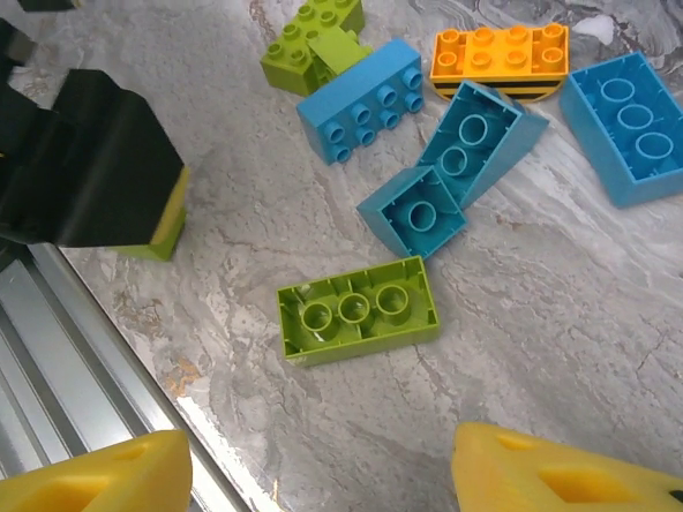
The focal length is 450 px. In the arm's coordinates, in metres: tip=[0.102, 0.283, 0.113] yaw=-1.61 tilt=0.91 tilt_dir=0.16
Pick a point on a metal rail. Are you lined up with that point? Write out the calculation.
Metal rail: pixel (49, 346)
Going straight down, the gripper lands at: (381, 468)
Gap right in the image ~ -0.171 m
Gap up in the image ~ 0.063 m
Image right, in the arm's axes = (cos(yaw), sin(yaw)) = (cos(-1.61), sin(-1.61)) = (-0.039, -0.999)
Image up, in the arm's axes = (-sin(yaw), cos(yaw)) = (0.999, -0.039)
Move = gap right * image right + gap up * image up = -0.171 * (-0.039, -0.999) + 0.063 * (0.999, -0.039) = (0.070, 0.168) m
New position = tip + move = (0.102, 0.283) + (0.070, 0.168) = (0.172, 0.451) m
Length of the move = sqrt(0.070**2 + 0.168**2) = 0.182 m
Lined up (within 0.02 m)? 0.182 >= 0.02, so no
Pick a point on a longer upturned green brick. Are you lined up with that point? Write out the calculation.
Longer upturned green brick: pixel (357, 310)
Going straight down, the gripper lands at: (381, 468)
Gap right in the image ~ -0.003 m
Gap up in the image ~ 0.062 m
Image right, in the arm's axes = (cos(yaw), sin(yaw)) = (cos(-1.61), sin(-1.61)) = (-0.039, -0.999)
Image up, in the arm's axes = (-sin(yaw), cos(yaw)) = (0.999, -0.039)
Move = gap right * image right + gap up * image up = -0.003 * (-0.039, -0.999) + 0.062 * (0.999, -0.039) = (0.062, 0.001) m
New position = tip + move = (0.102, 0.283) + (0.062, 0.001) = (0.164, 0.284) m
Length of the move = sqrt(0.062**2 + 0.001**2) = 0.062 m
Lined up (within 0.02 m)? 0.062 >= 0.02, so no
